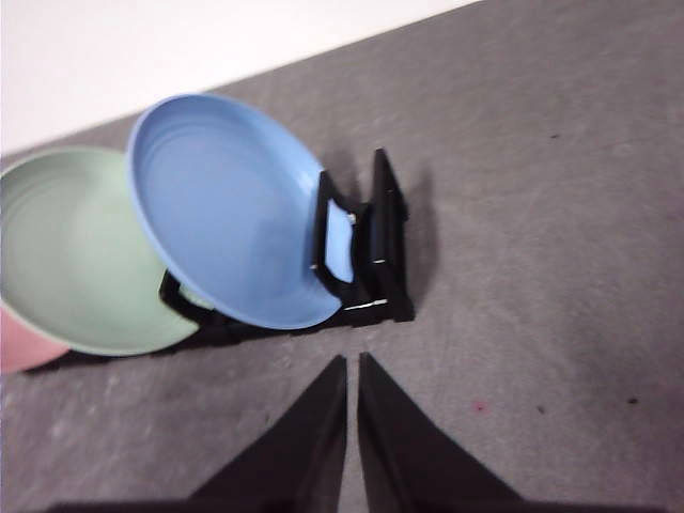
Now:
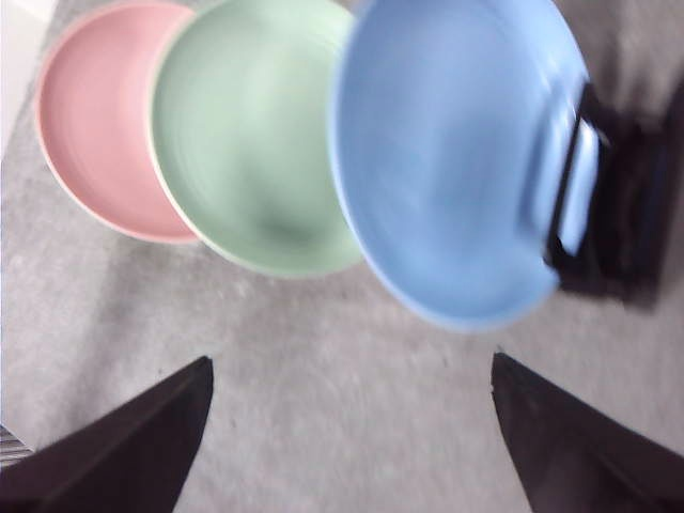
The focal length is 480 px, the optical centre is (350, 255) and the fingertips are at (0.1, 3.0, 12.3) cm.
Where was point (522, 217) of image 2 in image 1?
[306, 269]
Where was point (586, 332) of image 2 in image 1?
[373, 348]
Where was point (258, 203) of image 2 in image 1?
[98, 314]
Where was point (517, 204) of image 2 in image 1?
[302, 263]
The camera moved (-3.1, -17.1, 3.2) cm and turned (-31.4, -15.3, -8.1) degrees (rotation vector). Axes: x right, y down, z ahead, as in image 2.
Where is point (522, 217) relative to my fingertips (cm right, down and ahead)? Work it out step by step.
Same point in image 1: (306, 269)
Lens distortion: small
Corrected for the turn = (306, 269) rotated by (31.4, 15.3, 8.1) degrees = (461, -19)
Shift in y = -19 − 217 = -236 px
Pixels from centre = -19 − 255 = -274 px
Depth = (focal length × move down − pixels from centre × move ahead) / shift = (480 × (-17.1) − (-274) × 3.2) / (-236) = (-8208 − (-876.8)) / (-236) = -7331.2 / (-236) = 31.1 cm
Right of the camera ≈ 11.0 cm
Down from the camera ≈ -2.4 cm
Offset = (right, down, depth) − fingertips = (11.0, -2.4, 31.1) − (0.1, 3.0, 12.3) = (10.9, -5.4, 18.8) cm
Between the fingers? no
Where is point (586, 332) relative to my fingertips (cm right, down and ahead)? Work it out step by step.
Same point in image 1: (373, 348)
Lens distortion: small
Corrected for the turn = (373, 348) rotated by (31.4, 15.3, 8.1) degrees = (519, 86)
Shift in y = 86 − 332 = -246 px
Pixels from centre = 86 − 255 = -169 px
Depth = (focal length × move down − pixels from centre × move ahead) / shift = (480 × (-17.1) − (-169) × 3.2) / (-246) = (-8208 − (-540.8)) / (-246) = -7667.2 / (-246) = 31.2 cm
Right of the camera = (x − centre x) × depth / focal length = (586 − 350) × 31.2 / 480 = 15.3 cm
Down from the camera = (y − centre y) × depth / focal length = (332 − 255) × 31.2 / 480 = 5.0 cm
Offset = (right, down, depth) − fingertips = (15.3, 5.0, 31.2) − (0.1, 3.0, 12.3) = (15.2, 2.0, 18.9) cm
Between the fingers? no
